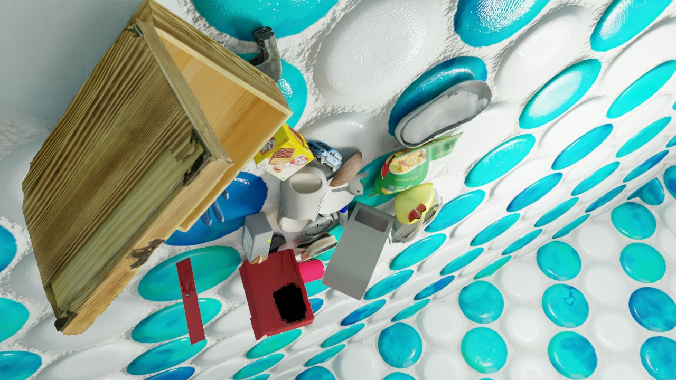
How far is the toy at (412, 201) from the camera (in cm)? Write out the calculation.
Endpoints: (415, 186), (415, 222)
Physical span ≈ 10.0 cm
Span in the image = 222 - 186 = 36 px
Focal length ≈ 480 px
Depth = focal length × physical span / span in the image = 480 × 10.0 / 36 = 133.3 cm
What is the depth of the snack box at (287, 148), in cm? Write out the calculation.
Endpoints: (302, 135), (268, 172)
Physical span ≈ 9.8 cm
Span in the image = √((302 - 268)² + (172 - 135)²) = 50 px
Depth = focal length × physical span / span in the image = 480 × 9.8 / 50 = 94.1 cm
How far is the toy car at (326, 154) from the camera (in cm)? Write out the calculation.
Endpoints: (307, 142), (341, 165)
Physical span ≈ 8.8 cm
Span in the image = √((341 - 307)² + (165 - 142)²) = 41 px
Depth = focal length × physical span / span in the image = 480 × 8.8 / 41 = 103.0 cm
